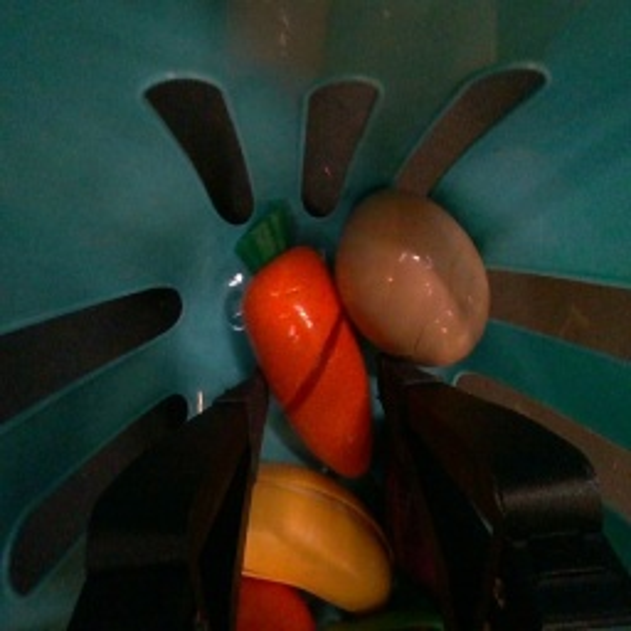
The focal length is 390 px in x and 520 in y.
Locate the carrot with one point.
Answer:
(311,366)

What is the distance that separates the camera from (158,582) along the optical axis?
68 mm

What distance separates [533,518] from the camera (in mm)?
71

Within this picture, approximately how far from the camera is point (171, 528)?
0.069 meters

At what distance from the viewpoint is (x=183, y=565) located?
6.9 centimetres

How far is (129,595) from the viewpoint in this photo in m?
0.067

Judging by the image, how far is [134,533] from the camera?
69 millimetres

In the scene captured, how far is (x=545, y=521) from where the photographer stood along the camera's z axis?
7.1 centimetres

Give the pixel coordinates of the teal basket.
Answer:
[99, 223]
